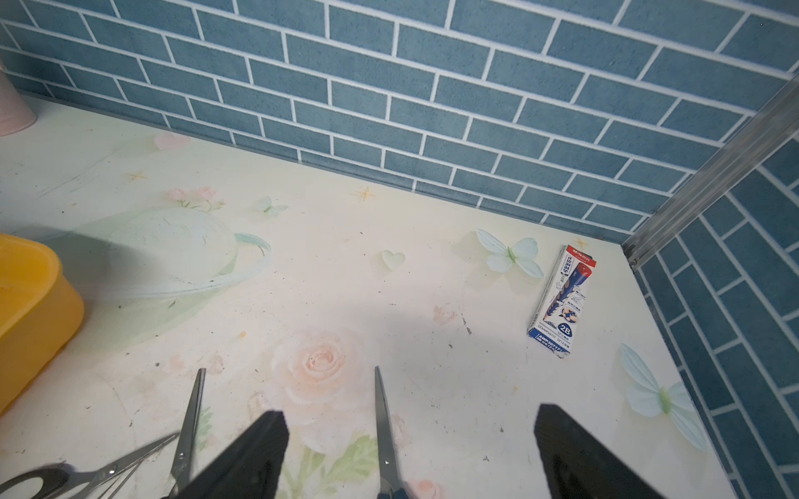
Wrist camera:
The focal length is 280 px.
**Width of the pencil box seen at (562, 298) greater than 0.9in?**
yes

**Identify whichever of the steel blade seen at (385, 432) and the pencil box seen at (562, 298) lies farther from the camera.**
the pencil box

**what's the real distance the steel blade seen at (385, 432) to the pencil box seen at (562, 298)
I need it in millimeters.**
286mm

